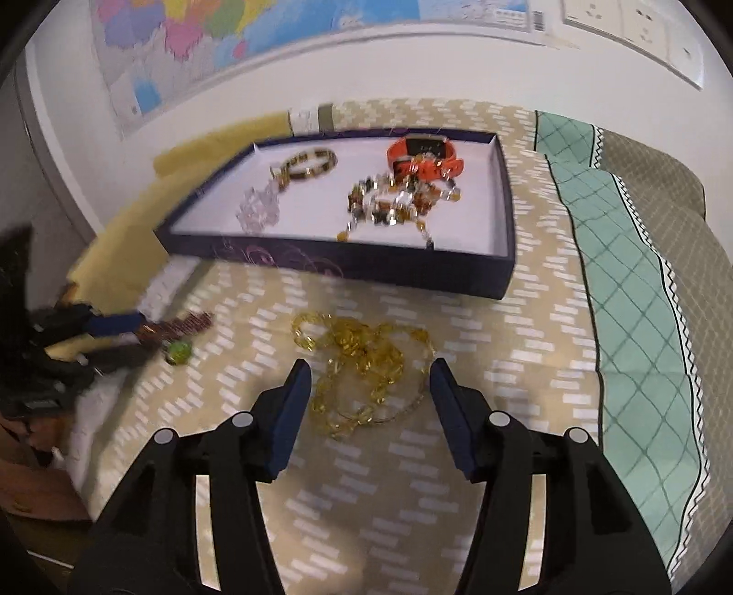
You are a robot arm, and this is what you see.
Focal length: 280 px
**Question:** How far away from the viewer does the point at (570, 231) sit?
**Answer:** 16 cm.

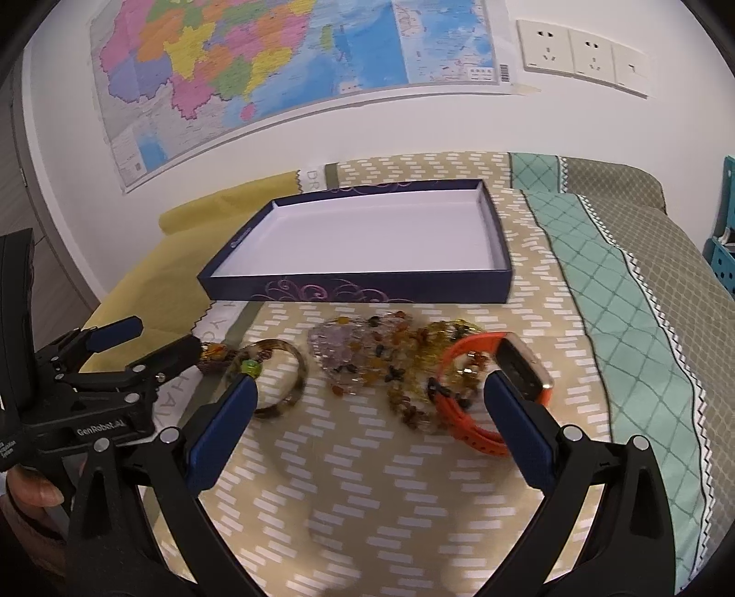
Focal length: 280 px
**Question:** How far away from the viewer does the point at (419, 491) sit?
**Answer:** 12 cm.

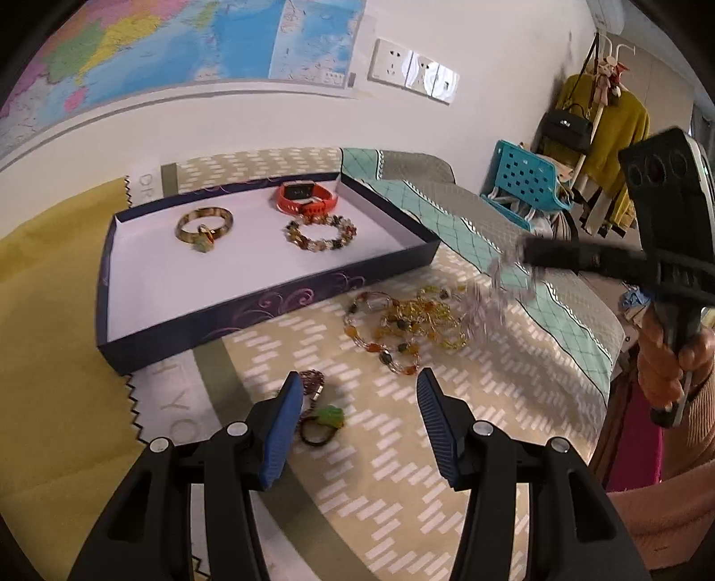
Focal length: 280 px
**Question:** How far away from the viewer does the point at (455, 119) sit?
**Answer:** 53 cm.

